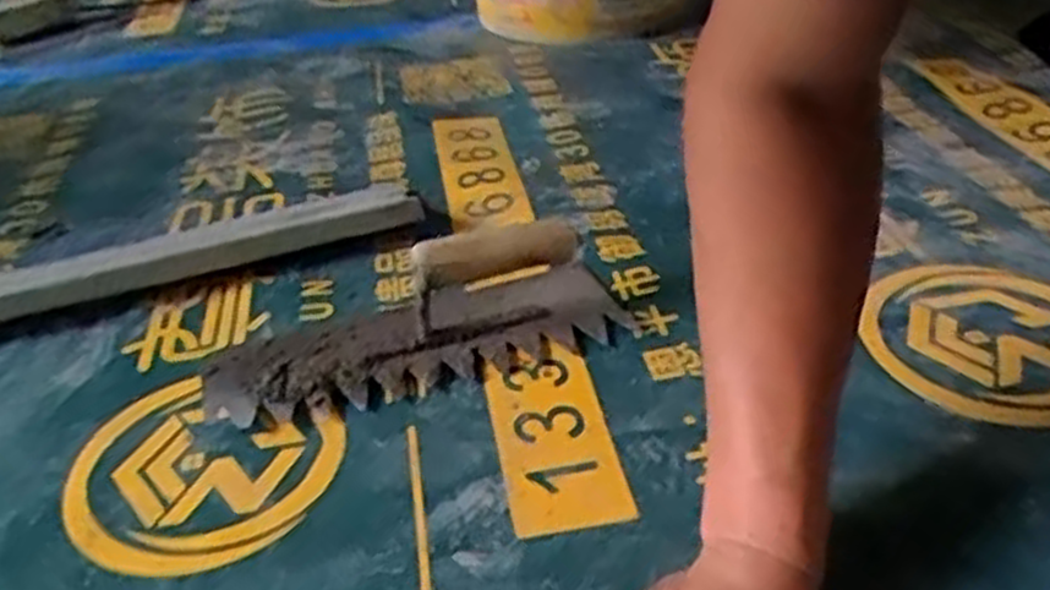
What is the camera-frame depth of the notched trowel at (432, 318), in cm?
63.3
